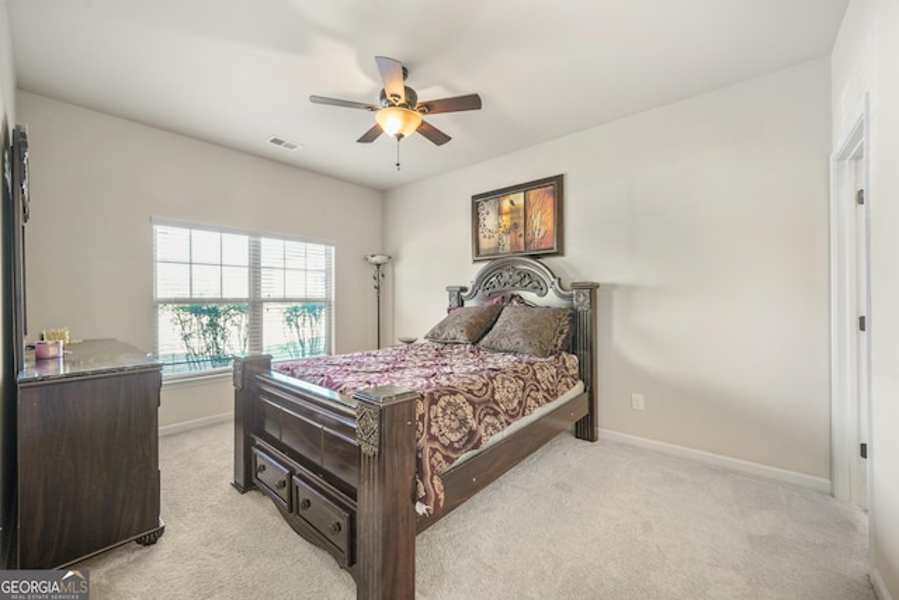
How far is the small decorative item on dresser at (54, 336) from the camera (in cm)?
223.3
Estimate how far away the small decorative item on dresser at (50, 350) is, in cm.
195.9
